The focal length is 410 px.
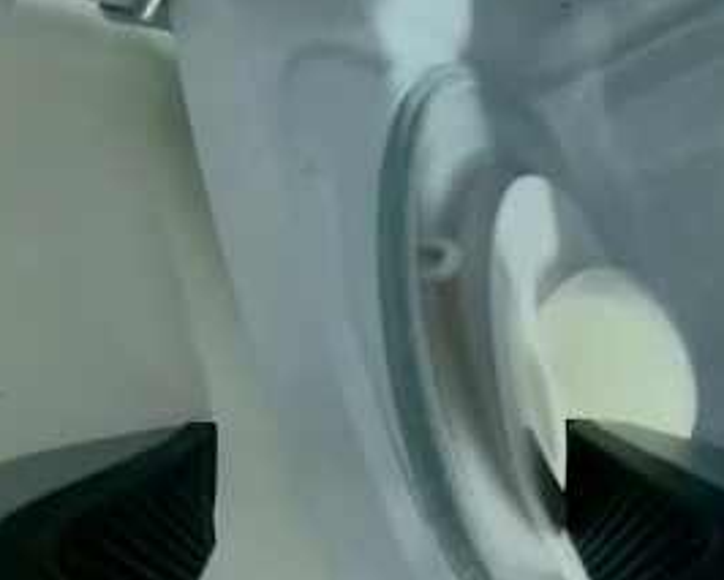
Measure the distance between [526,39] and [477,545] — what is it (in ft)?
0.798

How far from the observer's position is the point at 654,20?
0.606ft

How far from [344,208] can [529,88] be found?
217 mm

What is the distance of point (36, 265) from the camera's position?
0.280 feet

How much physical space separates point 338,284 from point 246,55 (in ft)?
0.189

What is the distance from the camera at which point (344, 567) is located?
0.102 metres

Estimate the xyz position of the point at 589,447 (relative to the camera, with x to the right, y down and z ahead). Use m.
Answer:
(0.044, 0.033, 0.073)

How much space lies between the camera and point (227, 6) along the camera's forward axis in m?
0.084

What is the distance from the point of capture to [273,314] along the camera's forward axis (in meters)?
0.092

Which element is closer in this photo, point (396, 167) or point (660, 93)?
point (396, 167)

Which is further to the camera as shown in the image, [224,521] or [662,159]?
[662,159]

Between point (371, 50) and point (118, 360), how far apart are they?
114mm

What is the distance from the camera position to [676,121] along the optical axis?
0.213m

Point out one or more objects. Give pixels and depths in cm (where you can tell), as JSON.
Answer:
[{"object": "glass turntable", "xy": [450, 355]}, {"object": "white plate", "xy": [523, 314], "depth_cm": 11.7}]

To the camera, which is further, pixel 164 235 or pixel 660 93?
pixel 660 93

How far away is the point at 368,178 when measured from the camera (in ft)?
0.325

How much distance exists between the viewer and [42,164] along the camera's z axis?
3.48 inches

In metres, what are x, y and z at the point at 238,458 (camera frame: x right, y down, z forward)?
(-0.034, 0.047, 0.111)
